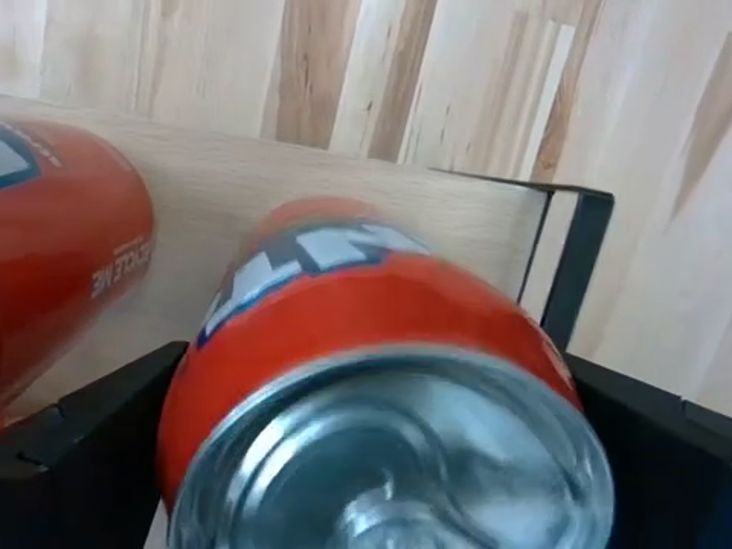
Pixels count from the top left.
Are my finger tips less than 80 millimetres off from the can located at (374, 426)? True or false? true
